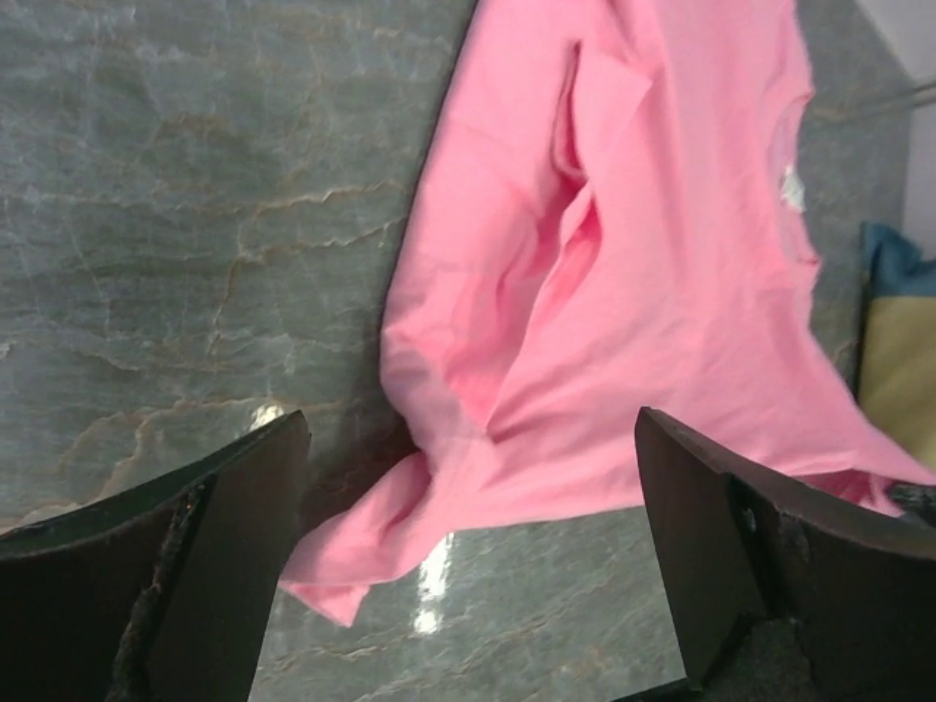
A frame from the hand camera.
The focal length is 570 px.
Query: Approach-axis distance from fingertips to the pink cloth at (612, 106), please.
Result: 28.9 cm
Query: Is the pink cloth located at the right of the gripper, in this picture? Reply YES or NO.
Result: YES
